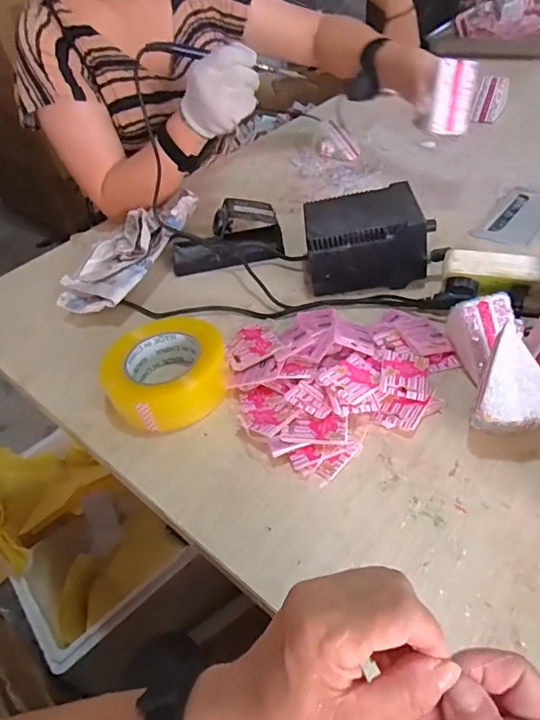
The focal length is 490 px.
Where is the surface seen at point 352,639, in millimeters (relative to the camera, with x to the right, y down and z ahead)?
(35, 119, 210)

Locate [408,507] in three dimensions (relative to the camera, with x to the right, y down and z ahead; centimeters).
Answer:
(11.6, 12.4, 41.1)

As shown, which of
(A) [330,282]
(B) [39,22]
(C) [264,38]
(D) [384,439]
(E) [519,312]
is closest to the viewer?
(D) [384,439]

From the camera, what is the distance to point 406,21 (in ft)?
3.797

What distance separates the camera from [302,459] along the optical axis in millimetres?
453

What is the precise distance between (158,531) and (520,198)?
0.894 metres

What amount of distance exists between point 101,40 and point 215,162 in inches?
12.01

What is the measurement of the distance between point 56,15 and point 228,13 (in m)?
0.300

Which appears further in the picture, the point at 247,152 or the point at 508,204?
the point at 247,152

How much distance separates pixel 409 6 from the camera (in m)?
1.147

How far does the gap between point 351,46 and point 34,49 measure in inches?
22.00

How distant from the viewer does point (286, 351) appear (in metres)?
0.541

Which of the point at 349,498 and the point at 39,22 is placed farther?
the point at 39,22

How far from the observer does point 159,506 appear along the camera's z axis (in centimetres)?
44.6

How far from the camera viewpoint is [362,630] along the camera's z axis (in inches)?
8.26

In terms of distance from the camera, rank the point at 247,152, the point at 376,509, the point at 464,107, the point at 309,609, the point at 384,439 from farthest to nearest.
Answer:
the point at 247,152 → the point at 464,107 → the point at 384,439 → the point at 376,509 → the point at 309,609

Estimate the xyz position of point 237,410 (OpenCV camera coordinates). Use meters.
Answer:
(-0.034, 0.052, 0.505)

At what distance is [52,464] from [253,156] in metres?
0.836

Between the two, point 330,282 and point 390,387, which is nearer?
point 390,387

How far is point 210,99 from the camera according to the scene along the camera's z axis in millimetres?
684

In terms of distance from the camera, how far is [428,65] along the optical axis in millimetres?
697

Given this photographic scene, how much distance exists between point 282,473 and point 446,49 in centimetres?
143.3

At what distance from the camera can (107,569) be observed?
0.974m
